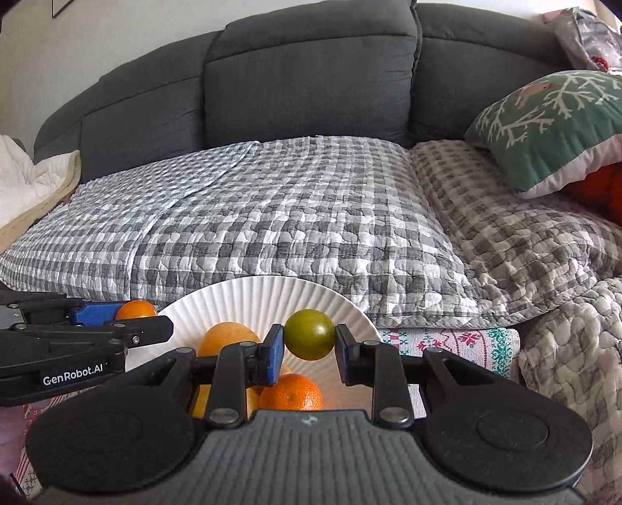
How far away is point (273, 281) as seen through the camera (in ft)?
0.823

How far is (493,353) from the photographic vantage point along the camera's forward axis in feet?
0.558

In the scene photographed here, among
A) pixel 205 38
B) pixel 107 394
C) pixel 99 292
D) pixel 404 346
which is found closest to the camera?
pixel 107 394

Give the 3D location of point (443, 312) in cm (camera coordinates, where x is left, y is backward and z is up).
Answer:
(-10.2, -20.1, -3.7)

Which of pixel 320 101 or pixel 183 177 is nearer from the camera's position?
pixel 183 177

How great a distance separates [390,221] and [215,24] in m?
1.004

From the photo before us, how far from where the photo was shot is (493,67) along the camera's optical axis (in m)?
0.465

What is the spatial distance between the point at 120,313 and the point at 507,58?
2.838 ft

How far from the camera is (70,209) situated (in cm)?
58.3

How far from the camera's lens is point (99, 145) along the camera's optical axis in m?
0.761

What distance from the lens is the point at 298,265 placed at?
0.257 metres

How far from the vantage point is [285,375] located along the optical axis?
6.53 inches

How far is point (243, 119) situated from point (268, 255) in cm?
54.4

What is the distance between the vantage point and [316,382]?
189 millimetres

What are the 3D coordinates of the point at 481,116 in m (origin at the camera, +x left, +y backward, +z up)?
(-0.294, -0.382, 0.252)

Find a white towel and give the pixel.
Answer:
(20,187)

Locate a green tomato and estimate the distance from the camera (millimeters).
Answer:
(310, 339), 130 millimeters

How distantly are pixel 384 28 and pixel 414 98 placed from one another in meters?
0.191

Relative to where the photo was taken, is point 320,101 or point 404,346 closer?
point 404,346
